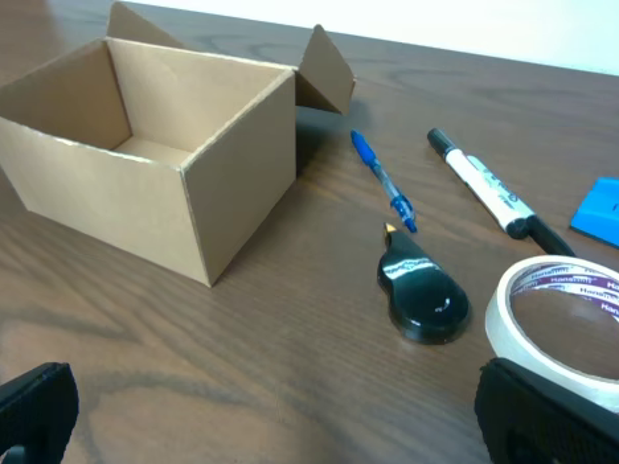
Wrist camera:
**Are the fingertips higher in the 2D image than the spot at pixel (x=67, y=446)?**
Yes.

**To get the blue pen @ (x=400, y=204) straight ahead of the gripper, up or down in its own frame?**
Down.

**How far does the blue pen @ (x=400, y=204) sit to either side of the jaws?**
Right by 98 millimeters.

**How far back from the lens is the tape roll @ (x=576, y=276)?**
Roughly 265 millimeters.

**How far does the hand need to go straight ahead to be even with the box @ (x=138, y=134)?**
Roughly 368 millimeters.

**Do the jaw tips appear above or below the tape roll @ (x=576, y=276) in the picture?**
Below.

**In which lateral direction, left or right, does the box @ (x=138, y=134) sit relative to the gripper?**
Left.

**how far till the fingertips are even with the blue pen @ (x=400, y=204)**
Roughly 241 millimeters.

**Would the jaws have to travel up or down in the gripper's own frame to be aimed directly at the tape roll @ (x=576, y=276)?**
Down.

